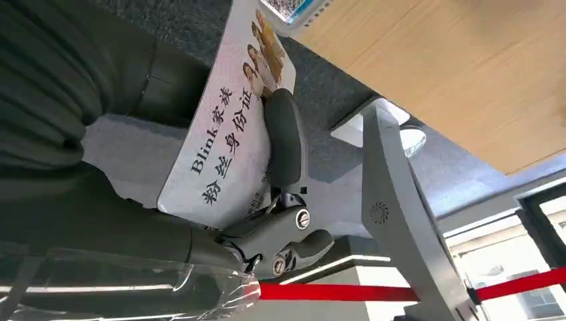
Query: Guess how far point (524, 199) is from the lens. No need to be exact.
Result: 280 cm.
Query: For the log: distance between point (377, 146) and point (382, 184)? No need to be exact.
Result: 19 cm.
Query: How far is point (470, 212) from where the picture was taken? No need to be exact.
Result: 296 cm.
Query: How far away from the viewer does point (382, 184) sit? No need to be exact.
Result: 122 cm.
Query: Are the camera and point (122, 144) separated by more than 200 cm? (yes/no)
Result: No.
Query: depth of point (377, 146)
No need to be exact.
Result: 130 cm.
